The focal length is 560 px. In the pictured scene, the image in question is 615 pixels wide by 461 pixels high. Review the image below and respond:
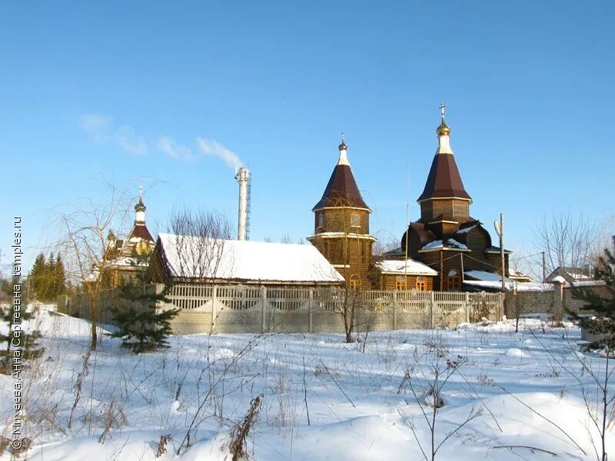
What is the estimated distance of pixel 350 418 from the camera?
4977 millimetres

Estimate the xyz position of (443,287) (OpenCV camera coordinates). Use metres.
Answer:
(9.62, 4.06, 39.59)

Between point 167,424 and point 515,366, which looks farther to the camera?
point 515,366

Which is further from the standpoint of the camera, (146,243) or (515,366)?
(146,243)

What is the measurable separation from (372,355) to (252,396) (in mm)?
4800

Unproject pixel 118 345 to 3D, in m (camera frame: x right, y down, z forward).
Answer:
(-4.28, 2.61, 12.66)

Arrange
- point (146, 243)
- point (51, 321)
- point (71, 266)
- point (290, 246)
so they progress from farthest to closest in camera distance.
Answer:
point (290, 246)
point (51, 321)
point (146, 243)
point (71, 266)

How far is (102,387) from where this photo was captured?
22.8 feet

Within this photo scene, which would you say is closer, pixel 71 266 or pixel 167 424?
pixel 167 424

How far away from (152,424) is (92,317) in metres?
6.91

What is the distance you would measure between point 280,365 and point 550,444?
17.6ft

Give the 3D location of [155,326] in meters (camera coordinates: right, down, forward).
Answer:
(-3.27, 2.06, 12.02)

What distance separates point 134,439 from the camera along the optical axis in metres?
4.18

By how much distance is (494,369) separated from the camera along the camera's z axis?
852cm

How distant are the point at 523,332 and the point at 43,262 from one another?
13.8 meters

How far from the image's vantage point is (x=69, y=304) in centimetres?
2550

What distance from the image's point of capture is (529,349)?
12.0 metres

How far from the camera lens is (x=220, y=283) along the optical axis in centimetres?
2362

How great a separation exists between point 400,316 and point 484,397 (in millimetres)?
15304

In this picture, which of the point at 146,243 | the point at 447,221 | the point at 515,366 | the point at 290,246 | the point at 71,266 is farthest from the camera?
the point at 447,221

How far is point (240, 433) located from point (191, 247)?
21032mm

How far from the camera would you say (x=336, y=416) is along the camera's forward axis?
516 cm

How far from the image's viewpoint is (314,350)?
11.8 meters
